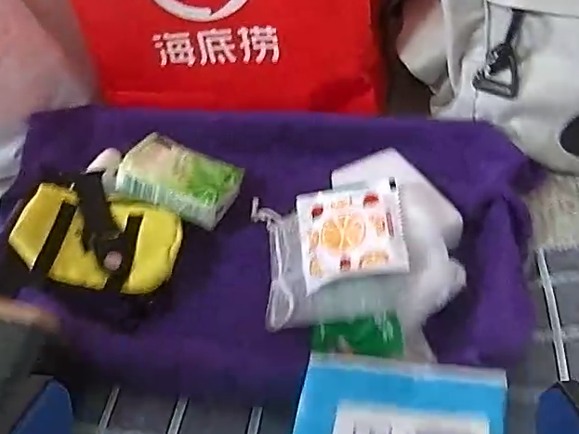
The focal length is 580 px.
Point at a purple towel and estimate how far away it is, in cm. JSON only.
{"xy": [238, 324], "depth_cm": 33.3}
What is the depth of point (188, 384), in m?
0.292
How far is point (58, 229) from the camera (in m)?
0.340
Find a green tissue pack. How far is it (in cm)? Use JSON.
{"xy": [182, 180], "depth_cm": 36.9}
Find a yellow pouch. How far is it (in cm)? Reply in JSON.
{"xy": [98, 241], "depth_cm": 34.3}
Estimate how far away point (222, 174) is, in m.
0.387
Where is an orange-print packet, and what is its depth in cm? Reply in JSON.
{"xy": [354, 236], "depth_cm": 32.7}
